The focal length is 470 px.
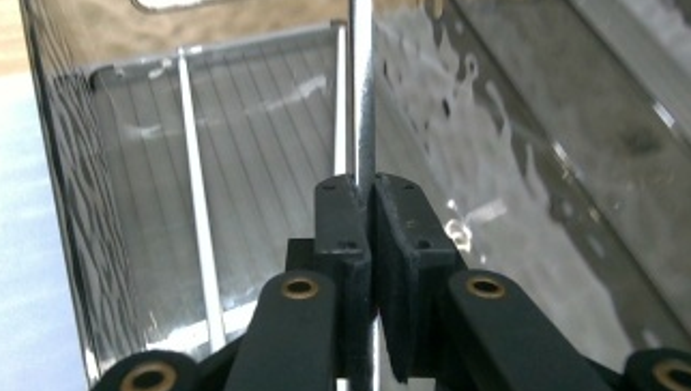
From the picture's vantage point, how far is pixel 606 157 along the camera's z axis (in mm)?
203

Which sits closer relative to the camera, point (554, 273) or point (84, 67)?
point (554, 273)

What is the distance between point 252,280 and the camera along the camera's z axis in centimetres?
19.6

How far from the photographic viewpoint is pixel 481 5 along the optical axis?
0.247 metres

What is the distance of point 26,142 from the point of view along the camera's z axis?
0.680 ft

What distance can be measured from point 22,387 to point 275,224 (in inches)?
4.40

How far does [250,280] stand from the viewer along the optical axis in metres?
0.196

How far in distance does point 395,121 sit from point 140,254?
0.460 feet

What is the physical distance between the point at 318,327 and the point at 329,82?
0.671 ft

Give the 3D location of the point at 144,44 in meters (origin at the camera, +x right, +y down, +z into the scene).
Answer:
(-0.103, -0.078, 0.232)

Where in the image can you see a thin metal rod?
[361, 41]

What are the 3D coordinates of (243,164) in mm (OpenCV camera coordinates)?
(-49, -15, 220)

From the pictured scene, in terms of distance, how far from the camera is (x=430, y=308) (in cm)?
7.8

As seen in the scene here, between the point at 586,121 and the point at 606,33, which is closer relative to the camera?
the point at 586,121

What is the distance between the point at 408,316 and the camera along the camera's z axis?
78 mm

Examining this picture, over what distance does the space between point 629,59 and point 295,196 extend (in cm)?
24.2

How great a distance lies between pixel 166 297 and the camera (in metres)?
0.186

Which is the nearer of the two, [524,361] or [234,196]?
[524,361]
